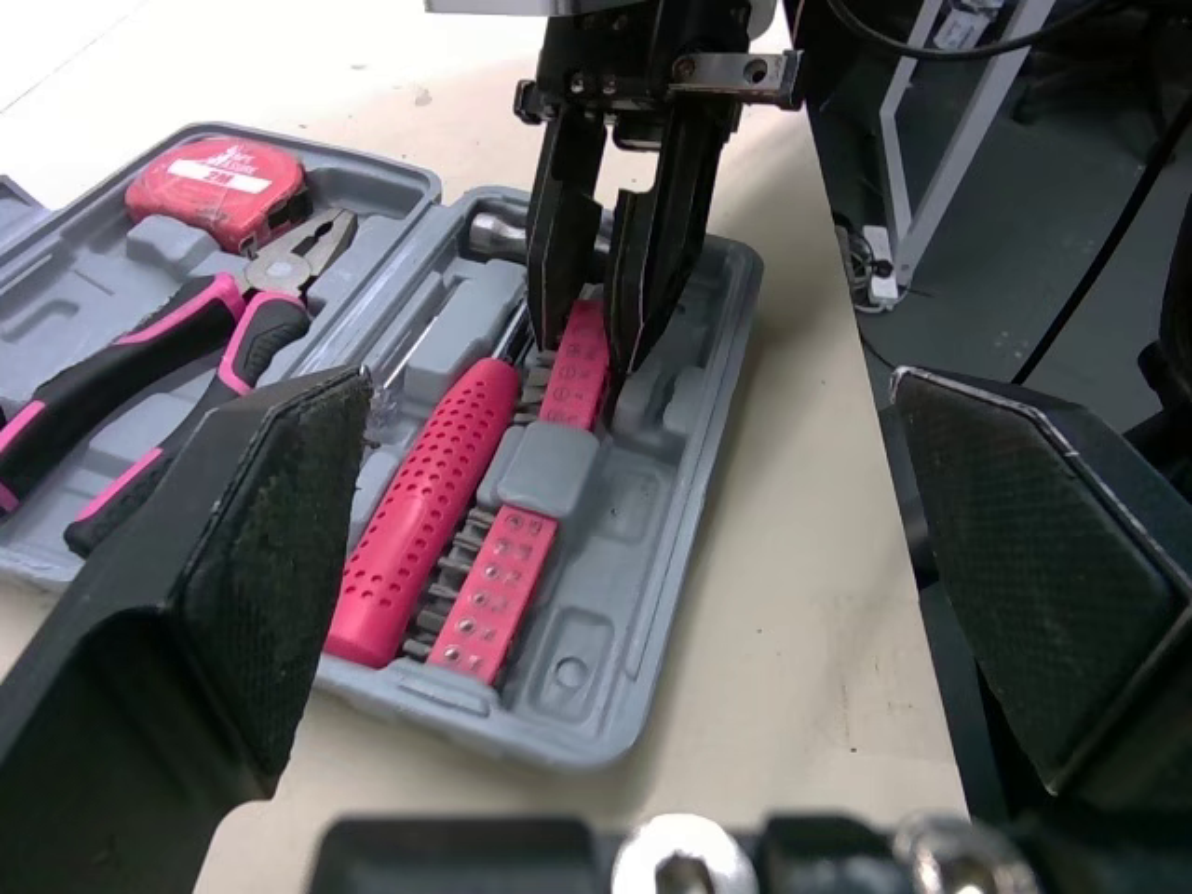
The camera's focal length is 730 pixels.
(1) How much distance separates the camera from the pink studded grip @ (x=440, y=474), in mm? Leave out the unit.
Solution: 194
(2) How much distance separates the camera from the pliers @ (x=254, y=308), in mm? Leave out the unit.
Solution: 225
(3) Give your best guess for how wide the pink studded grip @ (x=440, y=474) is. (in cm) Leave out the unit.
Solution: 2.0
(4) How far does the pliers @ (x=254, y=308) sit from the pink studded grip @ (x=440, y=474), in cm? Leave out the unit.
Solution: 8.8
